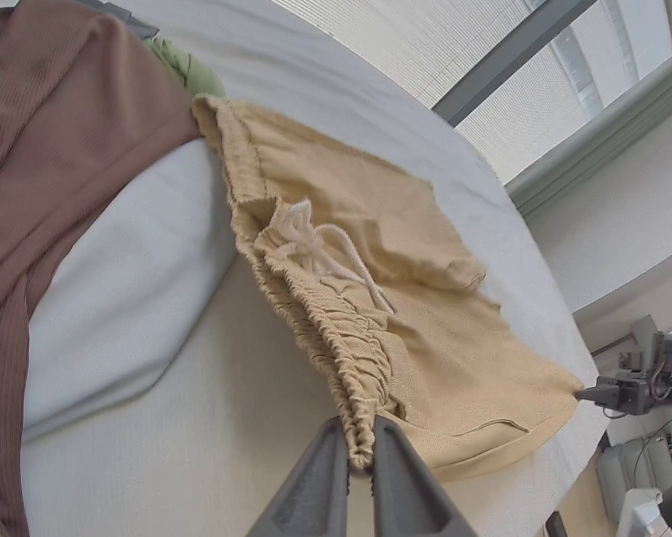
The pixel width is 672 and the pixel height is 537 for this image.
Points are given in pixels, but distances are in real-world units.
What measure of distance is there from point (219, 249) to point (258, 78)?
1.110ft

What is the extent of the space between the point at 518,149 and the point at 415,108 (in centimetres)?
95.1

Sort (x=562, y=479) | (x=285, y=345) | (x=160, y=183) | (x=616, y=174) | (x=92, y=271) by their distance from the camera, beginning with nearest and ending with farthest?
1. (x=92, y=271)
2. (x=160, y=183)
3. (x=285, y=345)
4. (x=562, y=479)
5. (x=616, y=174)

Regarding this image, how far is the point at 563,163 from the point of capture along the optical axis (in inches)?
58.65

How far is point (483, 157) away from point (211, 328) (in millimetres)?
1756

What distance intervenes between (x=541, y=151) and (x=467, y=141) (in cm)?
59.7

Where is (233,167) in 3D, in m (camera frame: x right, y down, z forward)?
(-0.082, -0.080, 0.222)

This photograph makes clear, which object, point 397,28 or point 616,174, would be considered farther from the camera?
point 616,174

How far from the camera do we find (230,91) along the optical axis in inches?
13.73

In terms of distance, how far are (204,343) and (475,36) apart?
1641 mm

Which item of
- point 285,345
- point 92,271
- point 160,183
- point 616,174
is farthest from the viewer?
point 616,174

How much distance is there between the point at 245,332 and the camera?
215 millimetres

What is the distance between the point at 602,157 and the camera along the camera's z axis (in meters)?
1.409

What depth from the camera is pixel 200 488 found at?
0.141 meters

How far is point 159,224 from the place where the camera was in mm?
178

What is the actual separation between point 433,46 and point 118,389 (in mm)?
1595

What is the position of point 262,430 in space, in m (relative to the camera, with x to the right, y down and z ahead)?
(-0.050, 0.109, 0.183)

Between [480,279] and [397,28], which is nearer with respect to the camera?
[480,279]

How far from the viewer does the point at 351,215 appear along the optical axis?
26.5 centimetres

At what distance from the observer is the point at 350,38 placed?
1079 millimetres

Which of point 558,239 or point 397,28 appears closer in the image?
point 397,28

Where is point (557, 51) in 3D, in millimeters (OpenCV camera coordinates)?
(1087, -1082, 1027)

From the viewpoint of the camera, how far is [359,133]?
525mm
